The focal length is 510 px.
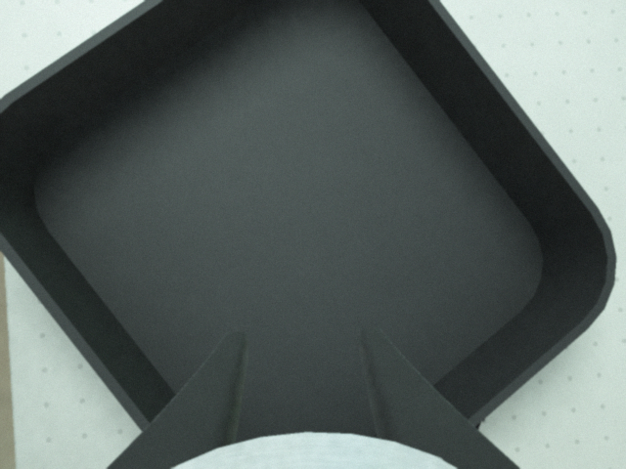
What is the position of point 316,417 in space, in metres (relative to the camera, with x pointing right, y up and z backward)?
(0.002, -0.121, -0.336)

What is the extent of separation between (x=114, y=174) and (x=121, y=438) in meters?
0.171

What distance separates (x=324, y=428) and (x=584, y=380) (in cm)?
18.7

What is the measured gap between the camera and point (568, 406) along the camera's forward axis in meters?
0.356

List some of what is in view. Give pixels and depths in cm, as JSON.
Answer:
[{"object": "bin", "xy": [295, 208], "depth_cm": 34.3}]

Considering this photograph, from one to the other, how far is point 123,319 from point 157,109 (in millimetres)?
140

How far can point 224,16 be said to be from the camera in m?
0.337

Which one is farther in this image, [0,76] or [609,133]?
[609,133]

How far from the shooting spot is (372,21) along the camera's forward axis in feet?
1.169

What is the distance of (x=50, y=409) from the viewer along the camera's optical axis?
0.323 m

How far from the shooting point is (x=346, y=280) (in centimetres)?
34.4

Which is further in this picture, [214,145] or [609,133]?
[609,133]

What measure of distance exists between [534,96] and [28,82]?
32.7 centimetres

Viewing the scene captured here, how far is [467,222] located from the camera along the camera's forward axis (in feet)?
1.162

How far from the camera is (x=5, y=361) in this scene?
36.63 inches

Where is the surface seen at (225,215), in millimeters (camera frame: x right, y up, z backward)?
(-58, 13, -338)

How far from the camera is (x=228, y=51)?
0.345m
